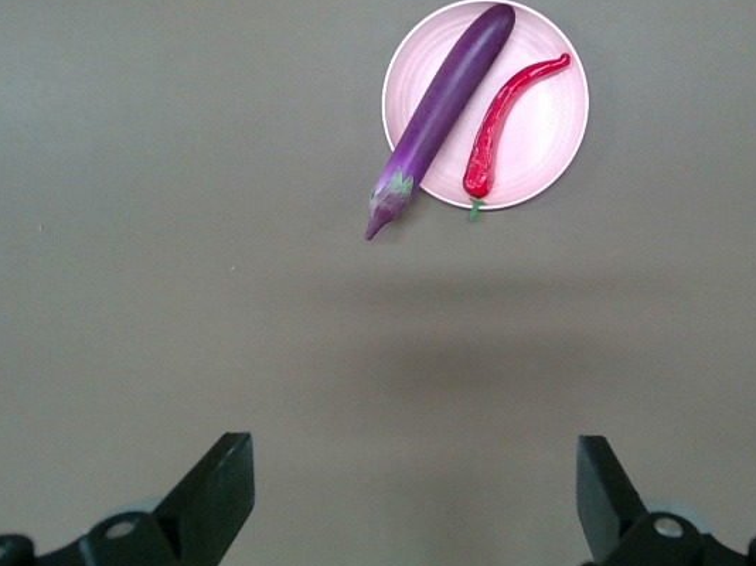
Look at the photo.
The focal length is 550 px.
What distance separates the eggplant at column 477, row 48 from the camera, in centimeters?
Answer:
Approximately 49.8 cm.
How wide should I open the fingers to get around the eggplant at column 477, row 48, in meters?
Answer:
Approximately 0.038 m.
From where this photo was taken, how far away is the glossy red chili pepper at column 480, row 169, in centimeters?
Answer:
Approximately 52.0 cm.
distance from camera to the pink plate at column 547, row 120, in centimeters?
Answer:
Approximately 52.9 cm.
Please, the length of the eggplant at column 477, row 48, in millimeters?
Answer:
Approximately 248 mm.
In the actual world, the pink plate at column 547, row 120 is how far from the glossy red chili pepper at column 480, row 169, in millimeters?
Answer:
Approximately 81 mm.
